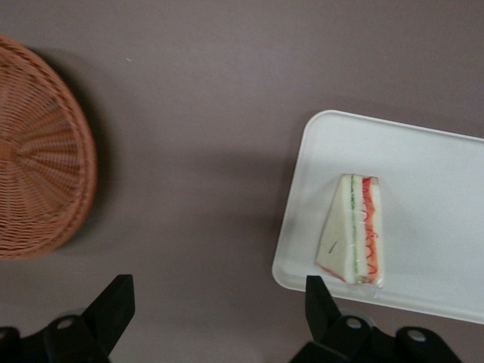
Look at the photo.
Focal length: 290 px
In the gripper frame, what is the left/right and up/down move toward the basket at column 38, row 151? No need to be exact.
You'd move 27 cm to the left and 6 cm up.

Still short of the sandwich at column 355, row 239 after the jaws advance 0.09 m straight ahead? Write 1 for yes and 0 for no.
1

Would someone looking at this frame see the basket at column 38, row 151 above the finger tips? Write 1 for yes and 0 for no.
1.

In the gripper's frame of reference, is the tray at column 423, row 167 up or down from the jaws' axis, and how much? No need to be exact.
For the arm to point straight at the tray at column 423, row 167, its up/down shift in the gripper's frame is 4 cm up.

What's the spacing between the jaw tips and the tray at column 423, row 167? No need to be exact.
The gap is 35 cm.

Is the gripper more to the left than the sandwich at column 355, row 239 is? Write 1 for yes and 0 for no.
1

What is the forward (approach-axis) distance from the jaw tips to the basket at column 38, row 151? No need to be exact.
25 cm from the fingertips.

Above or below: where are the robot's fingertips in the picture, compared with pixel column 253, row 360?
In the picture, the robot's fingertips are above pixel column 253, row 360.

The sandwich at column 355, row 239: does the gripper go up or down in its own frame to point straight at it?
Shift down.

